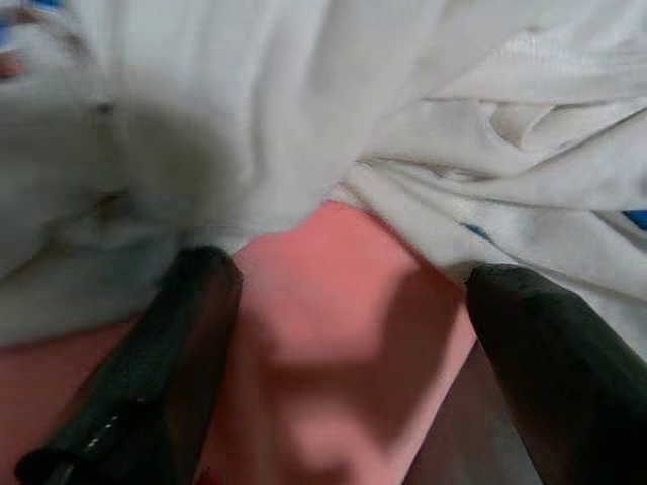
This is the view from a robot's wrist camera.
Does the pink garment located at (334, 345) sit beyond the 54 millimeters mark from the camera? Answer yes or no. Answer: yes
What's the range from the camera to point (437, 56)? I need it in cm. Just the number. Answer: 8.1
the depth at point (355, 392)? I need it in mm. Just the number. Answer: 97
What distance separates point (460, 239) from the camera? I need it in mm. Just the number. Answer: 106
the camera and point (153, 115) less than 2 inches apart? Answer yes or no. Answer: no
